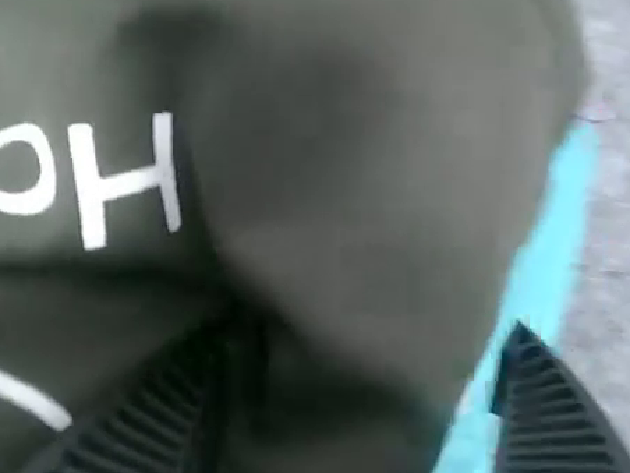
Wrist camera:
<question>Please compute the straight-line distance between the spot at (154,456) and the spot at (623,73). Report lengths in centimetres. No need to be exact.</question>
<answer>20</answer>
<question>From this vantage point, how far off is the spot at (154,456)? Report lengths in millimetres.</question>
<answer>92</answer>
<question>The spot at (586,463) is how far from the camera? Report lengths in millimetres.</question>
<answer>92</answer>
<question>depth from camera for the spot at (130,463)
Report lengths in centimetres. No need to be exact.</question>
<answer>9</answer>
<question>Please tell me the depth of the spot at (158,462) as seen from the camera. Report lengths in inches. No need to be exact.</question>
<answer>4</answer>
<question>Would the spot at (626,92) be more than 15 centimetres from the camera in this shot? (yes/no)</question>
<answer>Yes.</answer>
